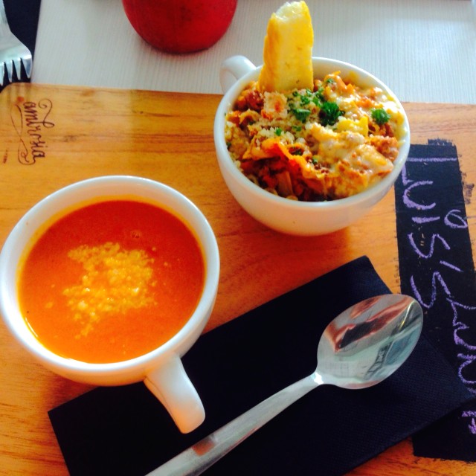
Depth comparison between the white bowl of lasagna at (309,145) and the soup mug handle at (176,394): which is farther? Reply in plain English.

For the white bowl of lasagna at (309,145) versus the soup mug handle at (176,394), the deeper object is the white bowl of lasagna.

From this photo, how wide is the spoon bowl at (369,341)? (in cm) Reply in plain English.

The spoon bowl at (369,341) has a width of 4.2 cm.

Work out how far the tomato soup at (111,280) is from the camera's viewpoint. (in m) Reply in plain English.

The tomato soup at (111,280) is at a depth of 0.396 m.

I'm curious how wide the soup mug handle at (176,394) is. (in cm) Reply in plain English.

The real-world width of the soup mug handle at (176,394) is close to 1.7 cm.

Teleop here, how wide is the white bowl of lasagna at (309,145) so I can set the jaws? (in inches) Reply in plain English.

A gripper closing on the white bowl of lasagna at (309,145) needs an opening of about 4.2 in.

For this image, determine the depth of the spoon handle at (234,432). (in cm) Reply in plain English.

The spoon handle at (234,432) lies at roughly 39.7 cm from the camera.

